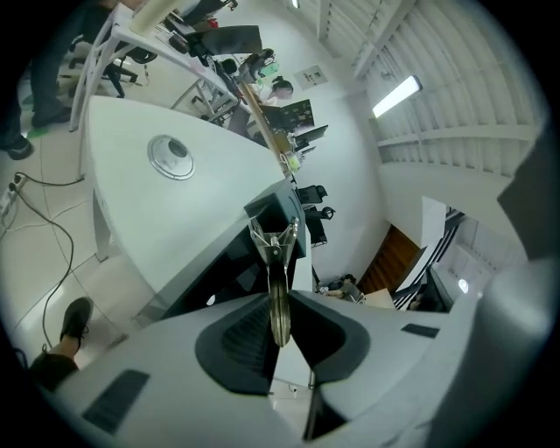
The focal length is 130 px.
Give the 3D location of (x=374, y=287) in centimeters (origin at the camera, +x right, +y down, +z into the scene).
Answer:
(392.3, 268.4, 458.2)

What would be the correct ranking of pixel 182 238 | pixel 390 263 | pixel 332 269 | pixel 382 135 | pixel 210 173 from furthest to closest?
pixel 332 269 > pixel 390 263 > pixel 382 135 > pixel 210 173 > pixel 182 238

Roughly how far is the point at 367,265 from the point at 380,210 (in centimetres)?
256.8

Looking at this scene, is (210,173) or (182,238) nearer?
(182,238)

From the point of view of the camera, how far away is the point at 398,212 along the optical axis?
122.01 inches

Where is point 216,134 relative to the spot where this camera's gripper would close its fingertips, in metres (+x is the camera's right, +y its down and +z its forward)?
(-0.168, -0.278, 0.168)

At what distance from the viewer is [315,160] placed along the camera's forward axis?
3.60 m

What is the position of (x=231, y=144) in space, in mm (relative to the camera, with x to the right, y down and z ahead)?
(-140, -225, 334)

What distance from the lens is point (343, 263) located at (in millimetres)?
5084

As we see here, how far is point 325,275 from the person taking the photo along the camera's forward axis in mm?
5441

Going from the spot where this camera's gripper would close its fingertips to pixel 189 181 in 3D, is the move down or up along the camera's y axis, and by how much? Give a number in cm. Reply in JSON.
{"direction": "up", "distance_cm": 11.8}

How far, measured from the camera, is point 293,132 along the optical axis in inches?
59.30

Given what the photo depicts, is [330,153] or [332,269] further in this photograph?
[332,269]

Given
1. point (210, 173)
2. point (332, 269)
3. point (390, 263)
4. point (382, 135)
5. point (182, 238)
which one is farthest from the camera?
point (332, 269)

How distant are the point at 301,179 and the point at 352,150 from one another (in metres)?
1.77

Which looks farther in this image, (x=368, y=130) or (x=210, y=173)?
(x=368, y=130)

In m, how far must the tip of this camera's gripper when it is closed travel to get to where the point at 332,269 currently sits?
5.91

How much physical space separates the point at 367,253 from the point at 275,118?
18.276 feet

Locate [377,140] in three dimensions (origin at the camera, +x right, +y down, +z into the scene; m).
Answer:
(2.897, -2.489, 3.057)

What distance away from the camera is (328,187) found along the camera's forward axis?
3.88 meters

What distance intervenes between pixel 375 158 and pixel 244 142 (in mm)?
4531

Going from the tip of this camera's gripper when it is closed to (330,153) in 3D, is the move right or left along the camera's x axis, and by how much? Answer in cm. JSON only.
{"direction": "right", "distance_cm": 143.1}

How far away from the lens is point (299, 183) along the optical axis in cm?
396.1

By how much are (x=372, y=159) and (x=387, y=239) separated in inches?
119.85

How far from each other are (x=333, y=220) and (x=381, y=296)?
2782mm

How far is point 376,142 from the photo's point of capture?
3088mm

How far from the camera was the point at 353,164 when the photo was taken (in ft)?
11.48
